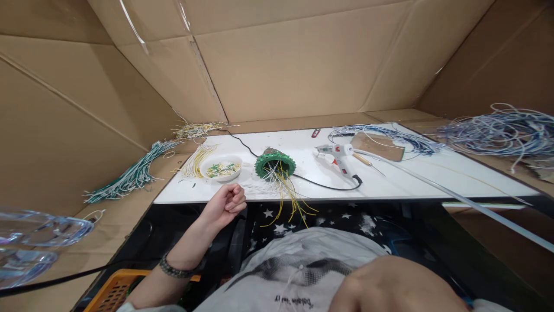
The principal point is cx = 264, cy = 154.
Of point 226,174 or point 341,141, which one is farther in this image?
point 341,141

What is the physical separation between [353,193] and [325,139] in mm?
285

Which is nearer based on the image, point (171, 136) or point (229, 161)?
point (229, 161)

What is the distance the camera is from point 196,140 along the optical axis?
0.61 metres

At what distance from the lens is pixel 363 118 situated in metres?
0.64

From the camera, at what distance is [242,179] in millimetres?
380

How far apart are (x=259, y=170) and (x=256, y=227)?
27.1 cm

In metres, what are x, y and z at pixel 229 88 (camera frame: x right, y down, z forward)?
(-0.158, -0.400, 0.617)

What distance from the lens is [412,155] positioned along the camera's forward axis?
1.268 feet

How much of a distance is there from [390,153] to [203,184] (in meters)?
0.56

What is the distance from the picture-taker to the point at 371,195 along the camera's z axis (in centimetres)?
30.2

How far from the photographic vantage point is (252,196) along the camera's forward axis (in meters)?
0.33

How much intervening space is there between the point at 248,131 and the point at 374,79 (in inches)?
24.45

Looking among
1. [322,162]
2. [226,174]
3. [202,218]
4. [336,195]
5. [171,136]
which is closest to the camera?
[202,218]

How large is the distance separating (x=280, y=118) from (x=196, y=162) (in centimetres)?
53.0

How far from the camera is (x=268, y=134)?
0.61 metres

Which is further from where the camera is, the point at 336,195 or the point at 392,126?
the point at 392,126

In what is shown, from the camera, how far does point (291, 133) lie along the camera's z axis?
0.59 m

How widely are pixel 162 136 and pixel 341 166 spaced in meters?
0.72

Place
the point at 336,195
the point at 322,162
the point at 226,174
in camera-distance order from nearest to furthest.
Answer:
the point at 336,195 → the point at 226,174 → the point at 322,162

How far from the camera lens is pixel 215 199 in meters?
0.26

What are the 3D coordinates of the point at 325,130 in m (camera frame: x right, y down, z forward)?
(0.259, -0.135, 0.574)

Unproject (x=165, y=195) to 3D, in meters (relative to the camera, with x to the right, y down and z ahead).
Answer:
(-0.262, 0.143, 0.363)
